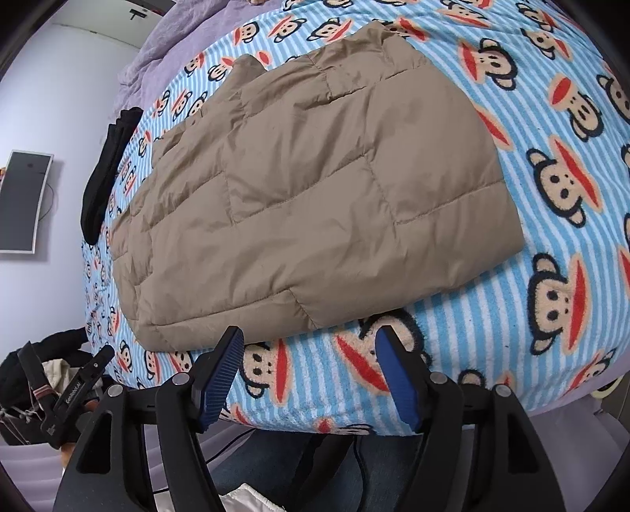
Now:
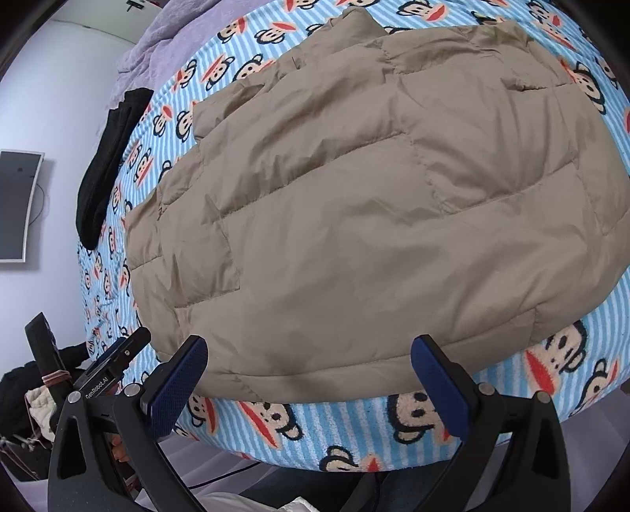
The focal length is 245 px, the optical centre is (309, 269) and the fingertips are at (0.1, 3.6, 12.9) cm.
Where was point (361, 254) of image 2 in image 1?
[190, 250]
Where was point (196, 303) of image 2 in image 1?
[143, 281]
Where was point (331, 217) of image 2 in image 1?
[181, 230]
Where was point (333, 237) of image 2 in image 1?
[180, 241]
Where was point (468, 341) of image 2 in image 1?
[244, 308]
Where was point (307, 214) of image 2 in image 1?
[175, 227]
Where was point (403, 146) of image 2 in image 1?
[219, 181]
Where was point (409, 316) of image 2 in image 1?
[210, 287]
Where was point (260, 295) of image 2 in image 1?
[157, 272]
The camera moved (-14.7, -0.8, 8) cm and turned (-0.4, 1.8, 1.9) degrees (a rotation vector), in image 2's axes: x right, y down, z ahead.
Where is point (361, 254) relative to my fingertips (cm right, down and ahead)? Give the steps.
Match in image 1: (190, 250)
Lens distortion: too large to triangulate
Estimated depth ≈ 12.9 cm
Right of the camera = (x - centre x) · depth / focal length = (361 - 309) · 12.9 / 245 = 2.7 cm
Down from the camera = (y - centre y) · depth / focal length = (254 - 269) · 12.9 / 245 = -0.8 cm
Offset = (right, down, depth) - fingertips = (2.7, -0.8, 12.9) - (0.1, 3.6, 12.9) = (2.6, -4.4, 0.0) cm
Would closing now pinch that exact spot? no
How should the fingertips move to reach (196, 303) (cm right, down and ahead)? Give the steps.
Match in image 1: (143, 281)
Lens distortion: too large to triangulate
Estimated depth ≈ 20.9 cm
Right of the camera ≈ -10.4 cm
Down from the camera ≈ 3.1 cm
Offset = (right, down, depth) - fingertips = (-10.4, 3.1, 20.9) - (0.1, 3.6, 12.9) = (-10.5, -0.5, 8.0) cm
Would closing now pinch that exact spot? no
